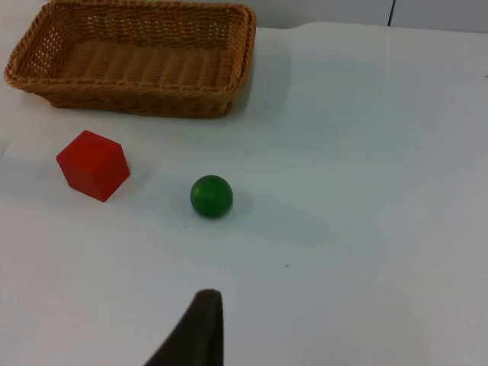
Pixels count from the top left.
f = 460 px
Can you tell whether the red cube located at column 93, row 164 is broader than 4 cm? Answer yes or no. Yes.
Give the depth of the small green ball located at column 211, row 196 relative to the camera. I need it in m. 0.462 m.
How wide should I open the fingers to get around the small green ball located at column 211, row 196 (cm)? 4.3 cm.
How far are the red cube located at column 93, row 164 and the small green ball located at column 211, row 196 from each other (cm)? 12.4 cm.
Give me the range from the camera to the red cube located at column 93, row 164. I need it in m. 0.471 m.
